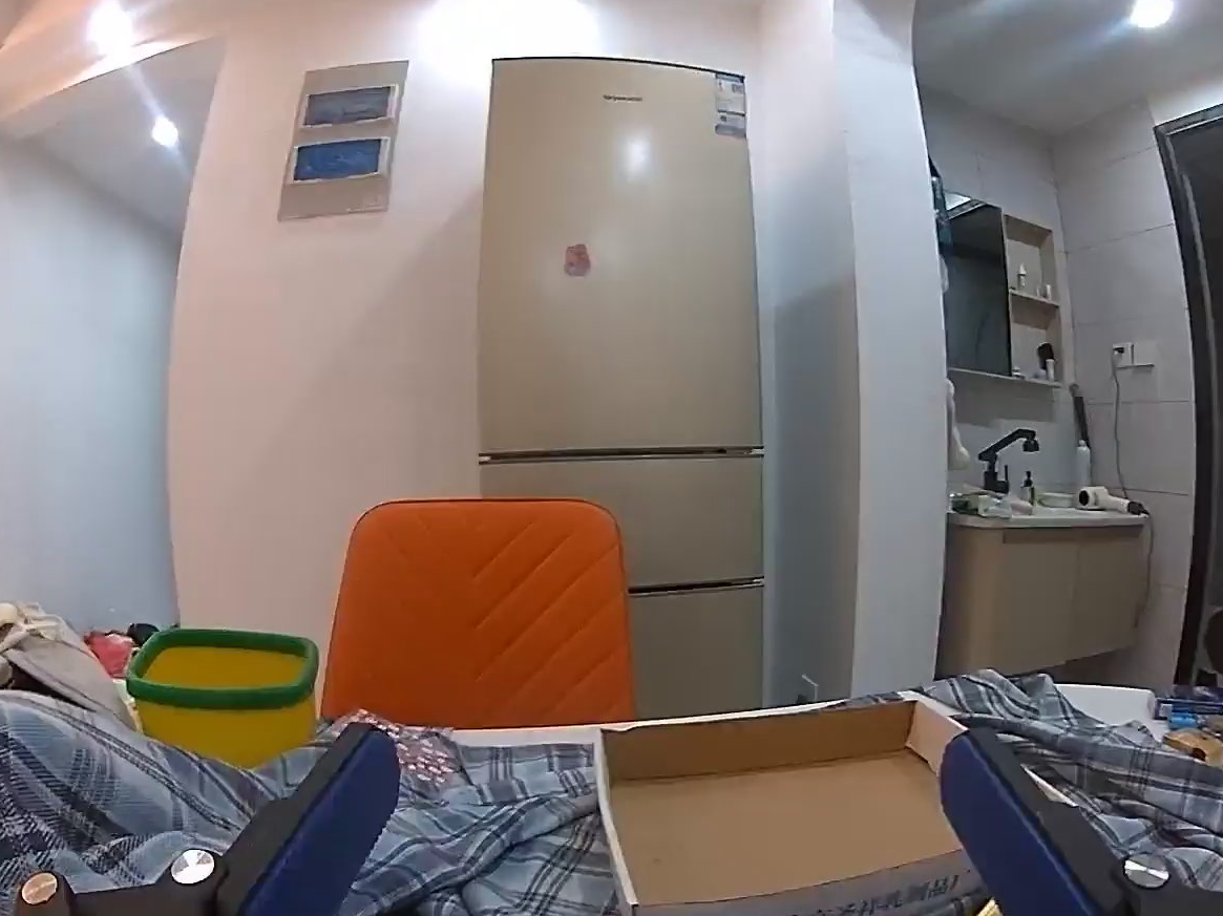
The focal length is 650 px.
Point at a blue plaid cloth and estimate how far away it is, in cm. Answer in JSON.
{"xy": [478, 910], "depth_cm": 25.7}
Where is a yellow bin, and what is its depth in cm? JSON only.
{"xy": [215, 693], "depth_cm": 31.5}
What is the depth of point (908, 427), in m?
1.328
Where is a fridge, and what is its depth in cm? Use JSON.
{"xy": [617, 209], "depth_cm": 106.3}
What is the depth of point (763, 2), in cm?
147.0
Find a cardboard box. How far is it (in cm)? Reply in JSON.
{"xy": [758, 834], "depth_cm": 34.5}
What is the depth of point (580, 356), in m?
1.081
